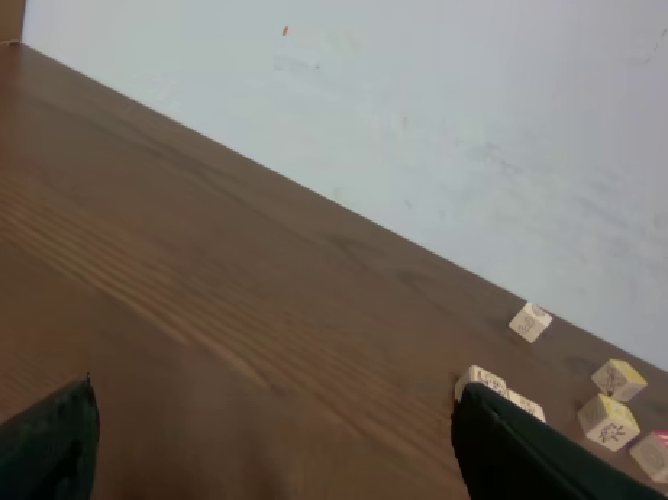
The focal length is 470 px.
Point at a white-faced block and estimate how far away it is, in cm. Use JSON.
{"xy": [607, 419], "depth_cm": 40.5}
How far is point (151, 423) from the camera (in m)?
0.27
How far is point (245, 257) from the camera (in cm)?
44.5
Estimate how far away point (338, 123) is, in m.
0.58
